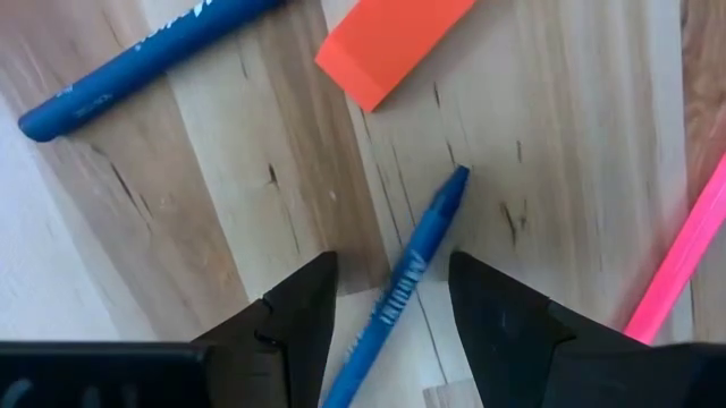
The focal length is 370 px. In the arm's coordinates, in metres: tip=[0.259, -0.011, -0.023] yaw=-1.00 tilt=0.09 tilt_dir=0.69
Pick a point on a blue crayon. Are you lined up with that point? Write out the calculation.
Blue crayon: pixel (411, 278)
Spot straight below the gripper: (399, 271)
Gap right in the picture ≈ 0.003 m
Gap up in the picture ≈ 0.001 m
Picture right, in the arm's axes = (cos(yaw), sin(yaw)) = (cos(-1.00), sin(-1.00)) = (0.540, -0.841)
Picture up, in the arm's axes = (-sin(yaw), cos(yaw)) = (0.841, 0.540)
Move = gap right × picture right + gap up × picture up = 0.003 × (0.540, -0.841) + 0.001 × (0.841, 0.540) = (0.002, -0.002) m
Goal = tip + move = (0.259, -0.011) + (0.002, -0.002) = (0.261, -0.013) m
Length of the move = √(0.002² + (-0.002)²) = 0.003 m
Lined up (within 0.02 m)? 0.003 < 0.02, so yes
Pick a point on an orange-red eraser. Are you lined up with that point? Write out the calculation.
Orange-red eraser: pixel (391, 49)
Spot straight below the gripper: (399, 271)
Gap right in the picture ≈ -0.004 m
Gap up in the picture ≈ 0.061 m
Picture right, in the arm's axes = (cos(yaw), sin(yaw)) = (cos(-1.00), sin(-1.00)) = (0.540, -0.841)
Picture up, in the arm's axes = (-sin(yaw), cos(yaw)) = (0.841, 0.540)
Move = gap right × picture right + gap up × picture up = -0.004 × (0.540, -0.841) + 0.061 × (0.841, 0.540) = (0.049, 0.036) m
Goal = tip + move = (0.259, -0.011) + (0.049, 0.036) = (0.308, 0.025) m
Length of the move = √(0.049² + 0.036²) = 0.061 m
Lined up (within 0.02 m)? 0.061 ≥ 0.02, so no
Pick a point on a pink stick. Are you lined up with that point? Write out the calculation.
Pink stick: pixel (677, 252)
Spot straight below the gripper: (399, 271)
Gap right in the picture ≈ 0.078 m
Gap up in the picture ≈ 0.007 m
Picture right, in the arm's axes = (cos(yaw), sin(yaw)) = (cos(-1.00), sin(-1.00)) = (0.540, -0.841)
Picture up, in the arm's axes = (-sin(yaw), cos(yaw)) = (0.841, 0.540)
Move = gap right × picture right + gap up × picture up = 0.078 × (0.540, -0.841) + 0.007 × (0.841, 0.540) = (0.048, -0.062) m
Goal = tip + move = (0.259, -0.011) + (0.048, -0.062) = (0.307, -0.073) m
Length of the move = √(0.048² + (-0.062)²) = 0.078 m
Lined up (within 0.02 m)? 0.078 ≥ 0.02, so no
